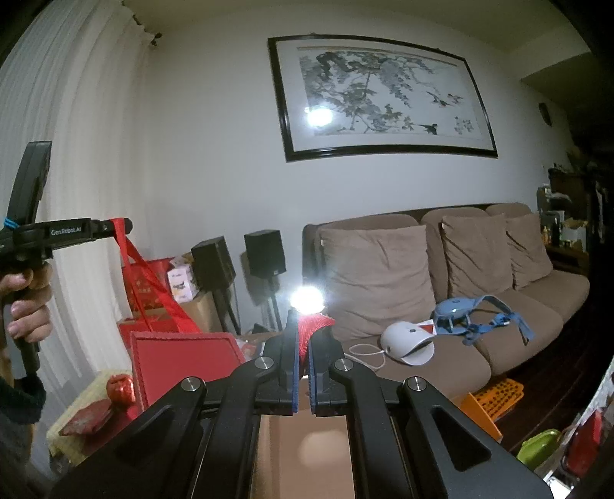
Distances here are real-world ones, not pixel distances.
What is the direct line distance between the point at (379, 75) and the point at (400, 80)?
Answer:
167 millimetres
In terms of depth, which comes first from the camera: the point at (98, 257) or the point at (379, 75)?
Answer:
the point at (98, 257)
Which one's further back, the point at (155, 316) or the point at (487, 227)?
Answer:
the point at (487, 227)
Report the depth value at the point at (208, 199).
Answer:
1311 millimetres
From the viewpoint of this shot, is the point at (112, 168) under 360 millimetres away? Yes or no?
Answer:
no
Please give distance of the point at (155, 316) from the point at (98, 257).
Answer:
378 millimetres
Camera distance of the point at (400, 80)?
Answer:
1236 millimetres
